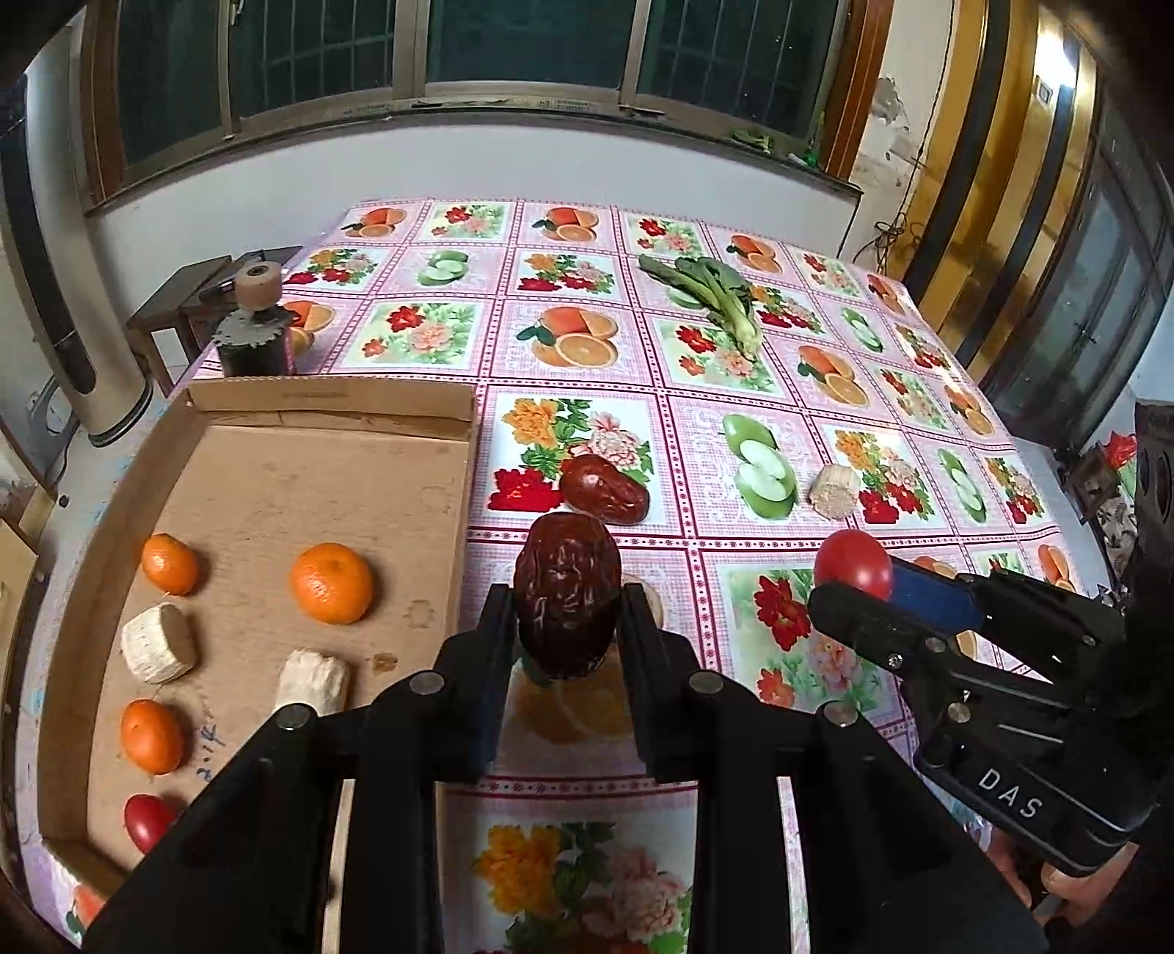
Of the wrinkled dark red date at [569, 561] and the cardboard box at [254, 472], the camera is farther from the cardboard box.
